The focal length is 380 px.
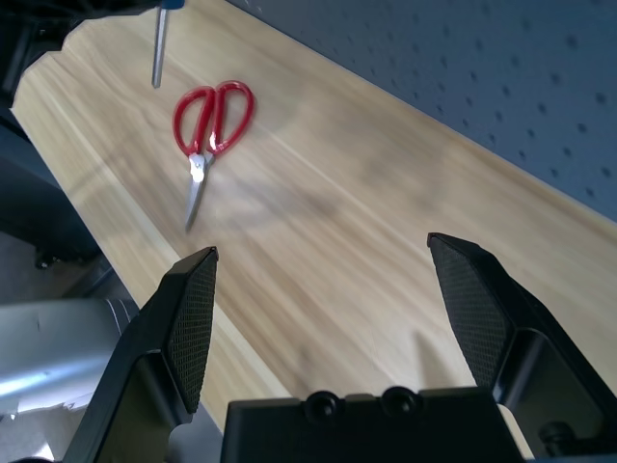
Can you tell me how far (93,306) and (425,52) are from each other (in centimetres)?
35.0

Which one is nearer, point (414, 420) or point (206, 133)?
point (414, 420)

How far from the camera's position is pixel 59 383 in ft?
0.96

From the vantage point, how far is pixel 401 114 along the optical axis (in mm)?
328

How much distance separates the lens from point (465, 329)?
103 millimetres

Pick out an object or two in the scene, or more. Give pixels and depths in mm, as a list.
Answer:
- red-handled scissors (205,129): 377 mm

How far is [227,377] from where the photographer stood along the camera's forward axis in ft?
0.91

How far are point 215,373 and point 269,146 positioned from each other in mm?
202

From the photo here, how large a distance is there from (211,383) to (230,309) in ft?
0.18

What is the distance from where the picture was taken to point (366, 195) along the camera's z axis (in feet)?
1.02

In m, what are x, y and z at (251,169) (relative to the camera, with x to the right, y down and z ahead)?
(-0.049, -0.058, 0.351)

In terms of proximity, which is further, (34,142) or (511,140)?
(34,142)

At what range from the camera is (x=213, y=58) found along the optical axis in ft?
1.37

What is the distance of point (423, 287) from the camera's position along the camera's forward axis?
272 millimetres

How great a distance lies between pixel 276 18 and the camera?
39.0 centimetres

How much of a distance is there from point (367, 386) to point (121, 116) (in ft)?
1.24

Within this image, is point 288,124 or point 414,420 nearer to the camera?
point 414,420

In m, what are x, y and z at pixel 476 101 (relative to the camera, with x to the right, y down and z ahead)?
(0.119, -0.089, 0.259)
